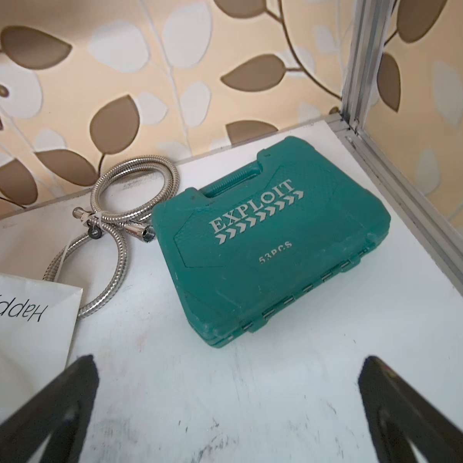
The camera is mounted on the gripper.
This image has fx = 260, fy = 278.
Q1. How much more must the gripper move forward for its fingers to be level with the coiled metal hose? No need to be exact.
A1. About 29 centimetres, forward only.

Q2. distance gripper fingertips→the green case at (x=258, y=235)? No need to be exact.
A2. Distance is 21 centimetres.

Q3. is the coiled metal hose left of the jaws
True or false?
A3. true

